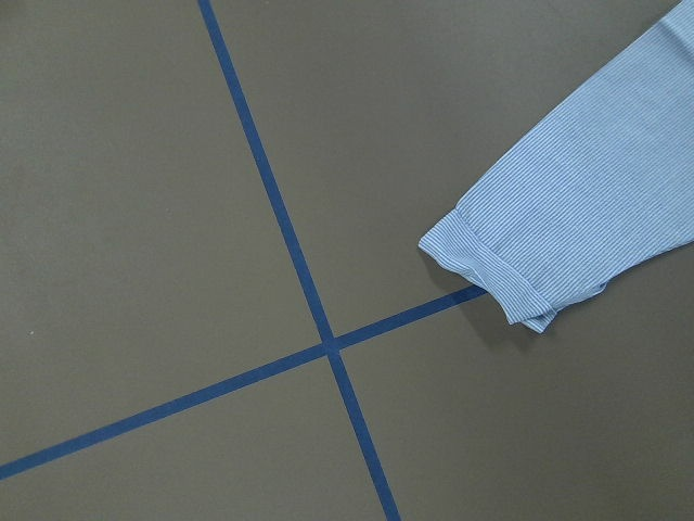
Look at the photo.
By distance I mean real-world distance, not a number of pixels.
> how far away is the spot at pixel [105, 234] from the spot at pixel [573, 218]
377 mm.
> So how far is the spot at pixel [383, 129] from the spot at pixel [58, 447]?
358 mm.
> What is the distance between the camera and the spot at pixel [383, 129]?
418 mm.
> how far apart the spot at pixel [480, 130] and the spot at pixel [234, 411]
300 mm.
> Could you estimate how far the spot at pixel [105, 234] is from the camera?
410 mm.
> Estimate how far from the lens the spot at pixel [480, 130] is.
417 mm.
